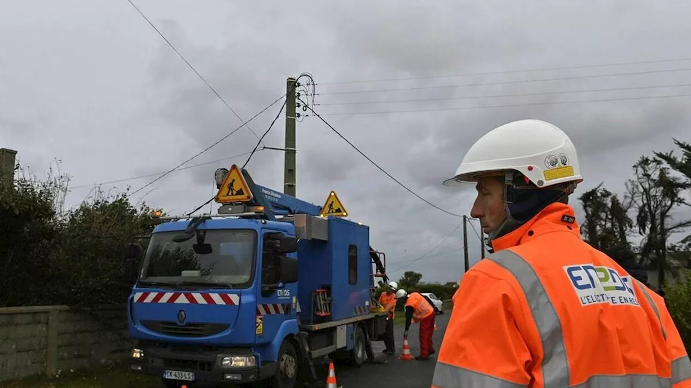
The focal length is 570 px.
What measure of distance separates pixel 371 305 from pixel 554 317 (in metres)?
11.6

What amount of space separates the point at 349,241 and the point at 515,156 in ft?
29.5

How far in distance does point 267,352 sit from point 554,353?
6950 millimetres

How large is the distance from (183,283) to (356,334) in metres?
4.86

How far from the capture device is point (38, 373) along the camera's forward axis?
9.23 meters

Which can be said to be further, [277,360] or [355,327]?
[355,327]

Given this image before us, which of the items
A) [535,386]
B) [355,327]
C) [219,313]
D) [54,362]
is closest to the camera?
[535,386]

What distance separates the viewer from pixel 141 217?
1273cm

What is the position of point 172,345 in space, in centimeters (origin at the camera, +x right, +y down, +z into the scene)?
(-242, 213, 800)

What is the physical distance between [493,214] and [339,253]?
8.41 meters

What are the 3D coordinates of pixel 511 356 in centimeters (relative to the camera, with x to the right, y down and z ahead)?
(45, 44, 153)

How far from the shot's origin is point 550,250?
5.77ft

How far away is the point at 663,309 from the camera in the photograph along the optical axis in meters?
2.08

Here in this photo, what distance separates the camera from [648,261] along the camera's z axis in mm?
35348

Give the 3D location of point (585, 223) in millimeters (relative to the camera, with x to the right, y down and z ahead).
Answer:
(14734, 1822, 34975)

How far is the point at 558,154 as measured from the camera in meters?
2.07

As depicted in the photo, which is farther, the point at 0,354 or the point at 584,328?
the point at 0,354

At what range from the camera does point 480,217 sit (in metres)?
2.11

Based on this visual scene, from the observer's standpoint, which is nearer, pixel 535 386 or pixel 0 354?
pixel 535 386

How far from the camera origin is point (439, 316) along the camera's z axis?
3213 cm

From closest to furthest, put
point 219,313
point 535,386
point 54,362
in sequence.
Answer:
point 535,386
point 219,313
point 54,362

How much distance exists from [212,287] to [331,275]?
2639mm

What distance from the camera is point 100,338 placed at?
415 inches
